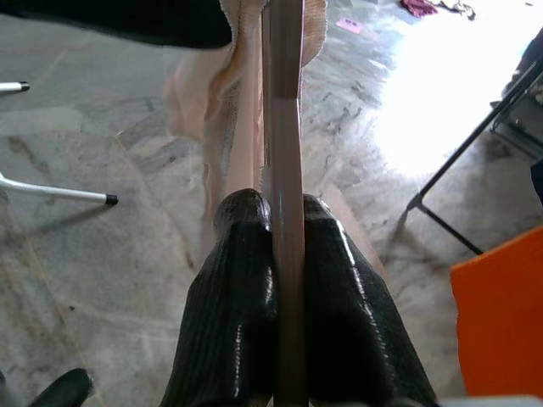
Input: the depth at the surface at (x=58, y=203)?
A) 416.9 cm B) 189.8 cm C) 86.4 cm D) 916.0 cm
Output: C) 86.4 cm
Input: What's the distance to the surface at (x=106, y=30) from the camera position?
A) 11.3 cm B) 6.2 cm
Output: A) 11.3 cm
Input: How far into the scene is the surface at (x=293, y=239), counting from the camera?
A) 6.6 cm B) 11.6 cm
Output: A) 6.6 cm
